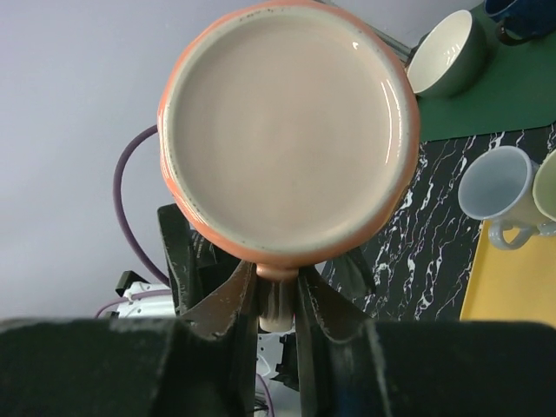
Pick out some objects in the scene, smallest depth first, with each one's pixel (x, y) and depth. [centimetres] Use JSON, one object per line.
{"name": "yellow tray", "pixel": [519, 284], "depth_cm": 39.5}
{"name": "white mug", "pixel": [497, 187], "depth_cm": 39.8}
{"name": "green mat", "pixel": [516, 89], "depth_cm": 50.8}

